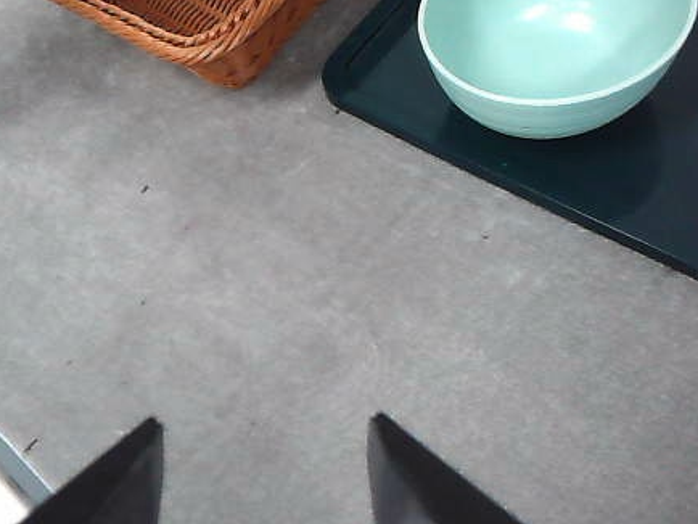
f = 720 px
If the image were cropped to keep only x >= width / 2, would the bowl at pixel x=558, y=18 be cut out?
=> no
Would the bowl at pixel x=558, y=18 be left of centre in a horizontally flipped copy of this image?
=> yes
